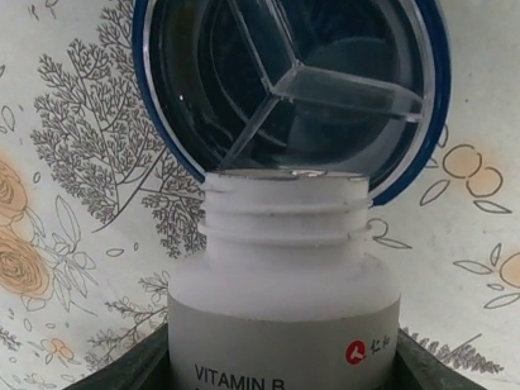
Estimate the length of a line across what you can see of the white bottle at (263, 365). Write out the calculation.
Physical size ≈ 4.4 cm
Endpoints: (172, 365), (391, 365)
Apparent size = 391 - 172 = 219 px
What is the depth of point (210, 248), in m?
0.11
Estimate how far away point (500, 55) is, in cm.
11.9
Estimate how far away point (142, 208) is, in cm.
18.3
